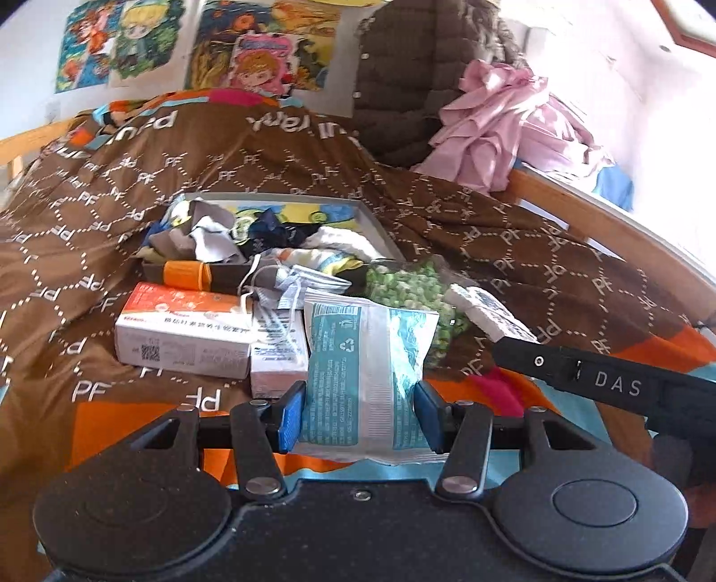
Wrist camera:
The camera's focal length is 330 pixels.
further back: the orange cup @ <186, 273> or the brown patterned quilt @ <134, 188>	The brown patterned quilt
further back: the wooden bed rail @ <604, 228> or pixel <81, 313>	The wooden bed rail @ <604, 228>
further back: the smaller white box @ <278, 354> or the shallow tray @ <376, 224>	The shallow tray
